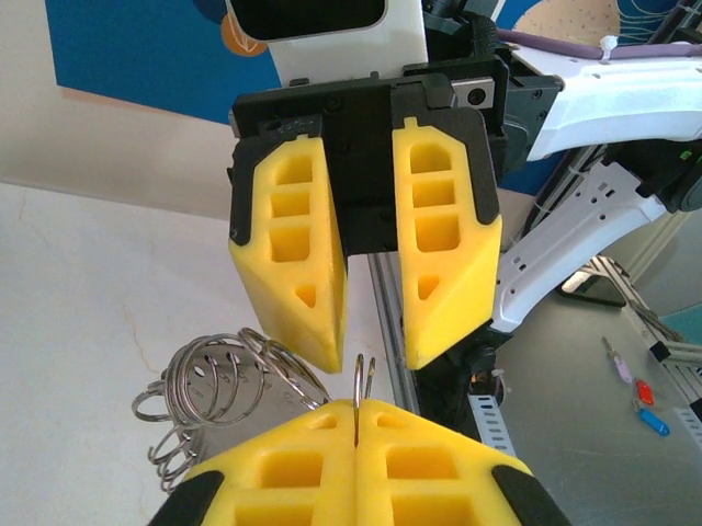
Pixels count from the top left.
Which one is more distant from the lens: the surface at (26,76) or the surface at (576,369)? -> the surface at (576,369)
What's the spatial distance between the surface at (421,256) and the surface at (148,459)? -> around 40.2 centimeters
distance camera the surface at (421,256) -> around 10.1 centimeters
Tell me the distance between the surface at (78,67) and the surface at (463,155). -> around 62.7 centimeters
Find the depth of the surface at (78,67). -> around 55.5 centimeters
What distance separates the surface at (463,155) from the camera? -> around 11.3 centimeters
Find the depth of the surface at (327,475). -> around 6.4 centimeters
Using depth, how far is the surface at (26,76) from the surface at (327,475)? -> around 70.1 centimeters
